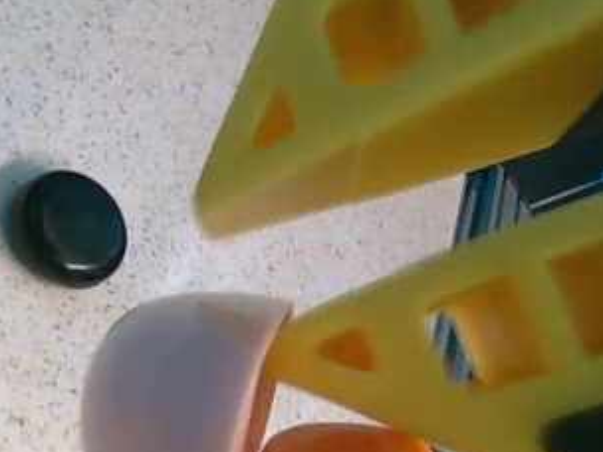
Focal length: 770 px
What's the camera's distance to the open lid at column 169, row 423? (Unit: mm)
Answer:
Along the camera's viewing axis, the open lid at column 169, row 423 is 62 millimetres out.
Between the point at column 16, row 274 and the open lid at column 169, row 423, how far is it? (Unit: mm)
Answer:
As the crow flies, the open lid at column 169, row 423 to the point at column 16, row 274 is 265 millimetres.
How far is the point at column 82, row 18 to the point at column 302, row 252? (Unit: mm)
Answer:
The Euclidean distance from the point at column 82, row 18 to the point at column 302, row 252 measures 173 millimetres.
Relative to the camera, is the point at column 24, row 56 nearer than the point at column 302, row 252?
Answer:
yep
Tell me the distance between the camera and the point at column 413, row 133. (Unit: mm)
Answer:
From where the picture was taken, the point at column 413, row 133 is about 86 millimetres away.
Can you tell me which is farther away, the point at column 16, row 274 or the point at column 239, row 167?
Answer:
When the point at column 16, row 274 and the point at column 239, row 167 are compared by camera distance, the farther is the point at column 16, row 274.
Guess how far the point at column 153, row 260 is from the lens. (Unit: mm)
Answer:
The point at column 153, row 260 sits 365 millimetres from the camera.
Estimate the distance between the camera and the point at column 82, row 18. (Unit: mm)
Answer:
In this image, the depth of the point at column 82, row 18 is roughly 384 millimetres.
